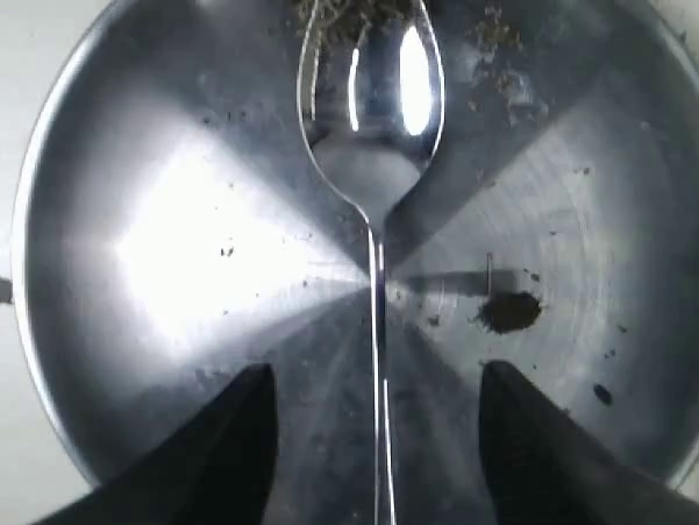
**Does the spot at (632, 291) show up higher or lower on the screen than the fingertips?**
higher

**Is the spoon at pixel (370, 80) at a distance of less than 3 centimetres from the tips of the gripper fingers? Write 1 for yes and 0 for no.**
0

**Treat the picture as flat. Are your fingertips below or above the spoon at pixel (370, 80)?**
below

